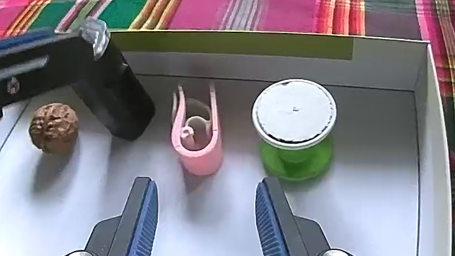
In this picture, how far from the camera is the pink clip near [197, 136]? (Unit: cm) 17.7 cm
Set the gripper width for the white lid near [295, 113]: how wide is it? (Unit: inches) 1.3 in
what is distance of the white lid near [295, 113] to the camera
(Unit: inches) 5.8 in
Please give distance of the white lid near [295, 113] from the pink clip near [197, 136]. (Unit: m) 0.051 m
